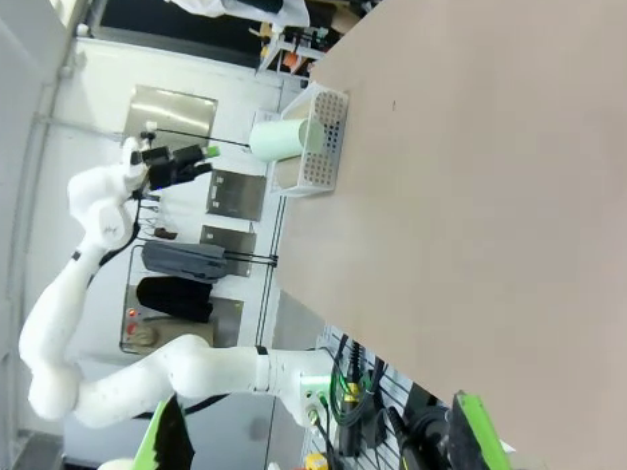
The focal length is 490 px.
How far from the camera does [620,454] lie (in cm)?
25.1

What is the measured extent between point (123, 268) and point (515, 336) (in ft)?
13.376

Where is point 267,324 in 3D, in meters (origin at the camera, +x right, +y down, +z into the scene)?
(-0.427, 0.822, 4.419)

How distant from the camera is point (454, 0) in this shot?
1.845 ft

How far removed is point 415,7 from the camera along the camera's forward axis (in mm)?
676

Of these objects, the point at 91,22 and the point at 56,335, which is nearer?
the point at 56,335

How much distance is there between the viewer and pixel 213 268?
4.120 meters

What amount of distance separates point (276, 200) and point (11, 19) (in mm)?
2733

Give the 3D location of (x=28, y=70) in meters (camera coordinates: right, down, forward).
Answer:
(-2.095, -1.234, 3.033)

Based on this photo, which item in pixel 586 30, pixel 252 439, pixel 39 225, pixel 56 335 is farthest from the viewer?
pixel 252 439

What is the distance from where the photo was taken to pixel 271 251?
4412mm

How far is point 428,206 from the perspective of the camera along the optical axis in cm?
56.5

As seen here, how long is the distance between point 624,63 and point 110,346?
4.377 metres

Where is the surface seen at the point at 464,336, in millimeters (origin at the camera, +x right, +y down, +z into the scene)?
(147, 99, 454)

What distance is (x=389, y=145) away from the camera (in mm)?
699

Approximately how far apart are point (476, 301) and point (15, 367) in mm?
4517

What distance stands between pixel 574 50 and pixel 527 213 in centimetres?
15.1

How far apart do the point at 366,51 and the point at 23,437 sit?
15.163 ft

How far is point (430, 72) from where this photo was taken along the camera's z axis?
60.4 cm

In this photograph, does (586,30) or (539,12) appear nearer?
(586,30)

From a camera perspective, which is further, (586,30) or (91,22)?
(91,22)

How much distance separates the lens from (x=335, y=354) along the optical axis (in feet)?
3.585

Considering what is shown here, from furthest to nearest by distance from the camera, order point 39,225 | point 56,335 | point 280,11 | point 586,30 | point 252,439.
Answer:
point 252,439
point 39,225
point 280,11
point 56,335
point 586,30
